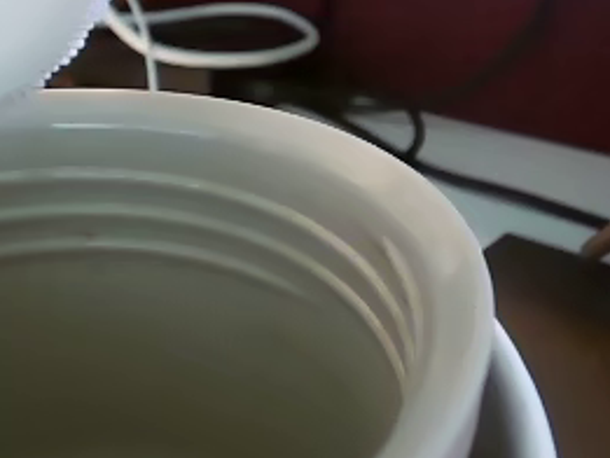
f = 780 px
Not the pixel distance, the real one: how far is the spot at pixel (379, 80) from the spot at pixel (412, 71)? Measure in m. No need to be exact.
0.03 m
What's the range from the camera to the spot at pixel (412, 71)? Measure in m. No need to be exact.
0.54 m
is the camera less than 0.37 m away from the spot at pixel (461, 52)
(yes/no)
no
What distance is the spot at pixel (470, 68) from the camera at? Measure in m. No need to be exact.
0.52 m
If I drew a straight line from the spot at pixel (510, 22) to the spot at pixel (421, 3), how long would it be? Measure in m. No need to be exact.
0.06 m
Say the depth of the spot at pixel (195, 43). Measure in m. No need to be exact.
0.53 m
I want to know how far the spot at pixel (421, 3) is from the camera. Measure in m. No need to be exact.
0.52 m
